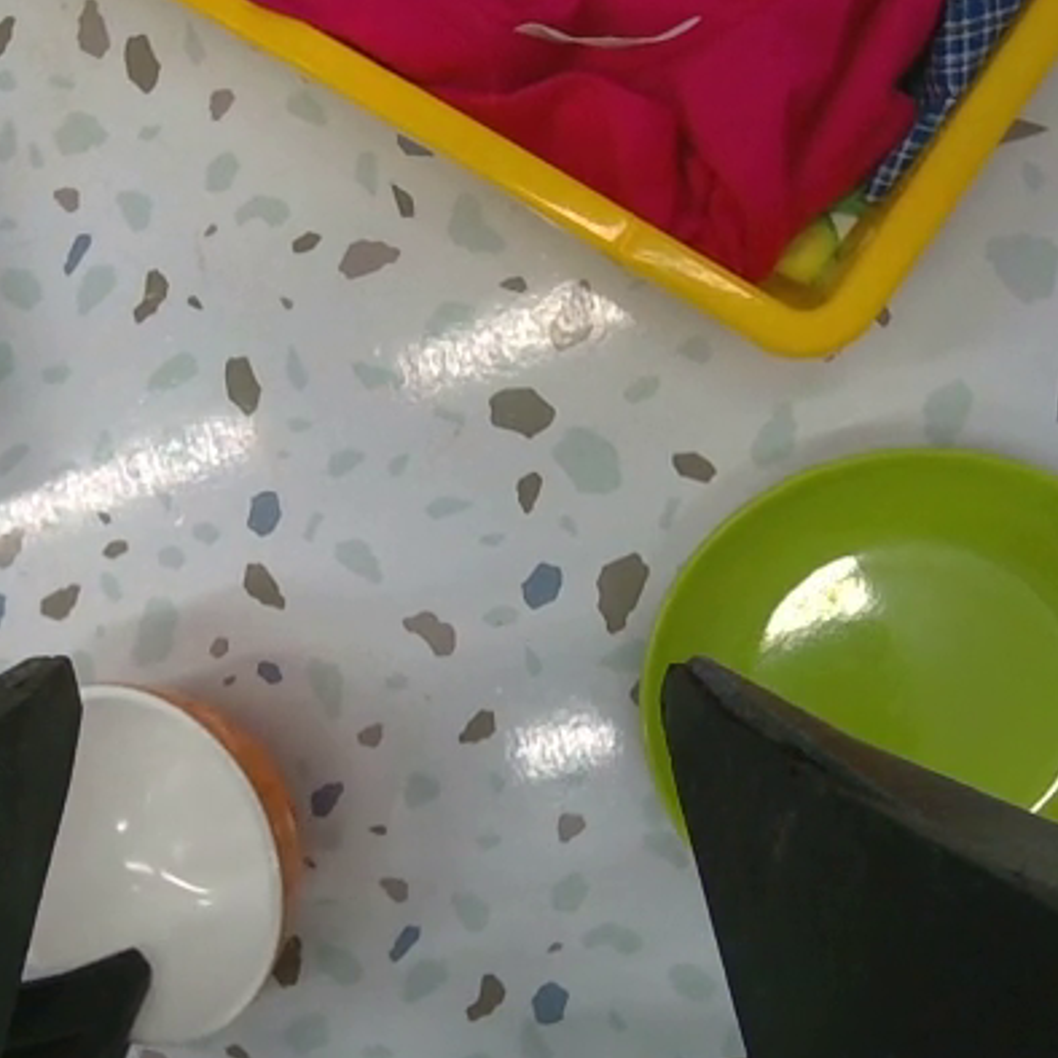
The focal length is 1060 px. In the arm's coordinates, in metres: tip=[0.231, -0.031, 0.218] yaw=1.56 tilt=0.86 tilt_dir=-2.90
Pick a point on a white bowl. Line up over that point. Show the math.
White bowl: at (167, 863)
Where the gripper would land: (547, 572)
Offset right in the image ≈ -0.129 m
Offset up in the image ≈ -0.105 m
Image right, in the arm's axes = (cos(yaw), sin(yaw)) = (cos(1.56), sin(1.56)) = (0.011, 1.000)
Image up, in the arm's axes = (-sin(yaw), cos(yaw)) = (-1.000, 0.011)
Move = offset right × image right + offset up × image up = -0.129 × (0.011, 1.000) + (-0.105) × (-1.000, 0.011) = (0.104, -0.130) m
Target = tip + move = (0.231, -0.031) + (0.104, -0.130) = (0.335, -0.161) m
Length of the move = √(0.104² + (-0.130)²) = 0.166 m
Lined up before the move (within 0.02 m)? 0.166 ≥ 0.02, so no
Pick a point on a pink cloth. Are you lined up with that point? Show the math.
Pink cloth: at (734, 130)
Where the gripper would land: (547, 572)
Offset right in the image ≈ 0.055 m
Offset up in the image ≈ 0.120 m
Image right, in the arm's axes = (cos(yaw), sin(yaw)) = (cos(1.56), sin(1.56)) = (0.011, 1.000)
Image up, in the arm's axes = (-sin(yaw), cos(yaw)) = (-1.000, 0.011)
Move = offset right × image right + offset up × image up = 0.055 × (0.011, 1.000) + 0.120 × (-1.000, 0.011) = (-0.119, 0.056) m
Target = tip + move = (0.231, -0.031) + (-0.119, 0.056) = (0.112, 0.025) m
Length of the move = √((-0.119)² + 0.056²) = 0.132 m
Lined up (within 0.02 m)? 0.132 ≥ 0.02, so no
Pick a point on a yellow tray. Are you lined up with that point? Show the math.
Yellow tray: at (788, 318)
Where the gripper would land: (547, 572)
Offset right in the image ≈ 0.068 m
Offset up in the image ≈ 0.071 m
Image right, in the arm's axes = (cos(yaw), sin(yaw)) = (cos(1.56), sin(1.56)) = (0.011, 1.000)
Image up, in the arm's axes = (-sin(yaw), cos(yaw)) = (-1.000, 0.011)
Move = offset right × image right + offset up × image up = 0.068 × (0.011, 1.000) + 0.071 × (-1.000, 0.011) = (-0.070, 0.069) m
Target = tip + move = (0.231, -0.031) + (-0.070, 0.069) = (0.161, 0.038) m
Length of the move = √((-0.070)² + 0.069²) = 0.098 m
Lined up (within 0.02 m)? 0.098 ≥ 0.02, so no
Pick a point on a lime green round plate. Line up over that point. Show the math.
Lime green round plate: at (949, 602)
Where the gripper would land: (547, 572)
Offset right in the image ≈ 0.120 m
Offset up in the image ≈ -0.006 m
Image right, in the arm's axes = (cos(yaw), sin(yaw)) = (cos(1.56), sin(1.56)) = (0.011, 1.000)
Image up, in the arm's axes = (-sin(yaw), cos(yaw)) = (-1.000, 0.011)
Move = offset right × image right + offset up × image up = 0.120 × (0.011, 1.000) + (-0.006) × (-1.000, 0.011) = (0.007, 0.120) m
Target = tip + move = (0.231, -0.031) + (0.007, 0.120) = (0.238, 0.089) m
Length of the move = √(0.007² + 0.120²) = 0.120 m
Lined up before the move (within 0.02 m)? 0.120 ≥ 0.02, so no
